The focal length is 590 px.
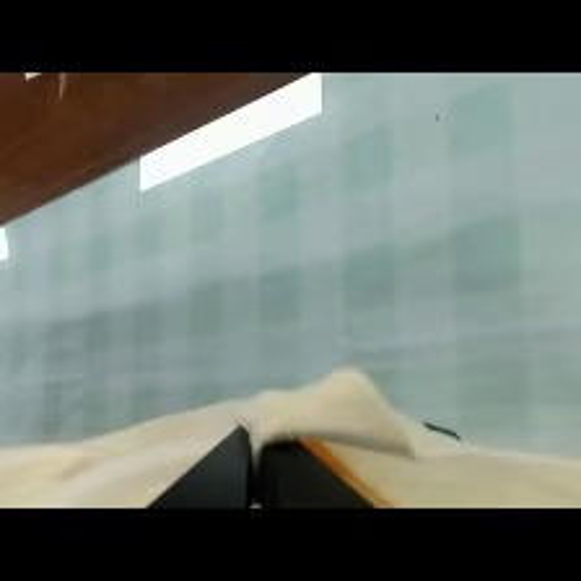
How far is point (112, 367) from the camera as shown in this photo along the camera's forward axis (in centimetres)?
57.8

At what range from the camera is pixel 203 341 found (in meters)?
0.50

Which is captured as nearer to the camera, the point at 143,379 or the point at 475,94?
the point at 475,94

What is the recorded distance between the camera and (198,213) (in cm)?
51.6

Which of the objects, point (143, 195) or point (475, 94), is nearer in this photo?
point (475, 94)

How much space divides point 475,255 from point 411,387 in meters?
0.09

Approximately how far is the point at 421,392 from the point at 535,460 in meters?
0.07

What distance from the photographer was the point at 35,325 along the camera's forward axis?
683 mm

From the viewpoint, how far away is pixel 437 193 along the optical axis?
0.37 m

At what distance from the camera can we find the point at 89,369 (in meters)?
0.60

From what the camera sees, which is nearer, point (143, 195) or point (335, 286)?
point (335, 286)

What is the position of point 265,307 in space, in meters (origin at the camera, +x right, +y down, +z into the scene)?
(0.010, -0.012, 0.457)

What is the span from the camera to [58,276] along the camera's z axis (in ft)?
2.19

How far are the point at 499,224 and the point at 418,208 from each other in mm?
53

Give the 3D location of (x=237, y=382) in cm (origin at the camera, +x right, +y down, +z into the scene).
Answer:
(-1.2, 4.7, 46.6)

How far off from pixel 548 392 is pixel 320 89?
265 millimetres

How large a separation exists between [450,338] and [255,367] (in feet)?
0.51

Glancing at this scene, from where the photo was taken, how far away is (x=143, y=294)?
56.0 cm

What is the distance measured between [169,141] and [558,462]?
41.1cm

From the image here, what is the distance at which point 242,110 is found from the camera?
1.609ft

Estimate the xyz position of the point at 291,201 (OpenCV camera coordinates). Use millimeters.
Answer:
(30, -92, 449)
